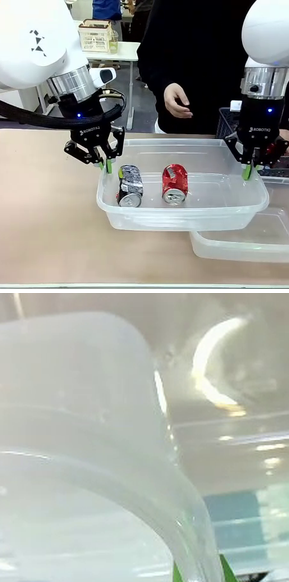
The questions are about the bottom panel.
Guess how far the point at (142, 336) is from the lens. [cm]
28.7

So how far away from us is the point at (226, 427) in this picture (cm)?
33.3

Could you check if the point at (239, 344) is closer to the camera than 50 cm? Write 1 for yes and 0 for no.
1

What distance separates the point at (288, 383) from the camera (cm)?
30.7

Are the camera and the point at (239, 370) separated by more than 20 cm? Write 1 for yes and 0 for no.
1

